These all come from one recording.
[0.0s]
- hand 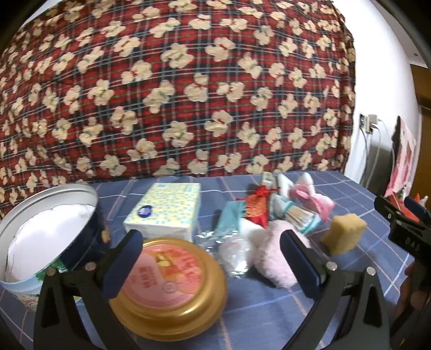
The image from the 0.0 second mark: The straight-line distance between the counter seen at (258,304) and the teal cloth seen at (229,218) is 0.135 meters.
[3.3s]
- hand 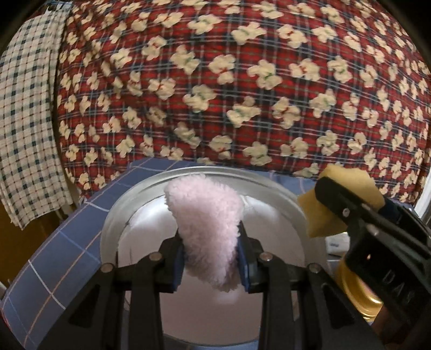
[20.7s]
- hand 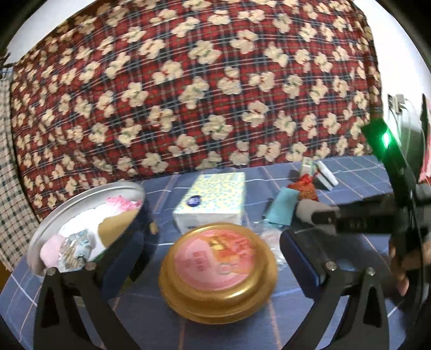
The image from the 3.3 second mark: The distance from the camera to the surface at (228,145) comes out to 0.414 meters.
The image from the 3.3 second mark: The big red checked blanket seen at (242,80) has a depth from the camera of 0.312 meters.
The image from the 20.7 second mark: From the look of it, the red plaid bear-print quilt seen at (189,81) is 0.347 meters from the camera.
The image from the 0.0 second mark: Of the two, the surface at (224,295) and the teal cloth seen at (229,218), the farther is the teal cloth seen at (229,218).
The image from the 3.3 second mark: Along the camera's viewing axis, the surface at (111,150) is 0.510 meters out.
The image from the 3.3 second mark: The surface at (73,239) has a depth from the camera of 0.188 meters.
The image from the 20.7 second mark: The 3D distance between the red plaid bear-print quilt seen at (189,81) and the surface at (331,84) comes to 0.447 meters.
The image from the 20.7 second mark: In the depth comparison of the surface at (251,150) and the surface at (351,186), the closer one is the surface at (351,186).
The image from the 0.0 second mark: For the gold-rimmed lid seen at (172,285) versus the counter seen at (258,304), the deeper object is the counter.
